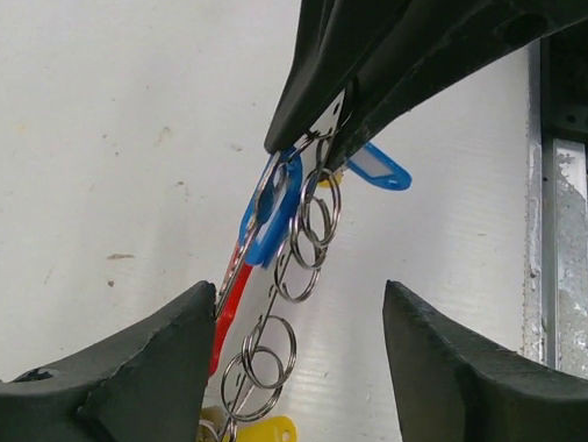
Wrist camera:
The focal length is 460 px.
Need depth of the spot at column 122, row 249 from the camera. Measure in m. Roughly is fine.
Approx. 0.27 m
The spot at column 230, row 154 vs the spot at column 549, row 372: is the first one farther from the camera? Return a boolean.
True
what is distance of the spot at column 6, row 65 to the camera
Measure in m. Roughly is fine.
Approx. 0.32 m
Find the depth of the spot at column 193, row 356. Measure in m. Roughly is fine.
Approx. 0.12 m
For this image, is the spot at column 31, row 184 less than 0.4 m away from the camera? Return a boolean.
True
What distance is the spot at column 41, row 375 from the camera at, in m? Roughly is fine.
Approx. 0.07 m
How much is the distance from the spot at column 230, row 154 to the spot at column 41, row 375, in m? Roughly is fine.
Approx. 0.23 m
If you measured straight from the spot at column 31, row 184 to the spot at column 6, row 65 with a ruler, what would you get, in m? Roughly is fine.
Approx. 0.10 m
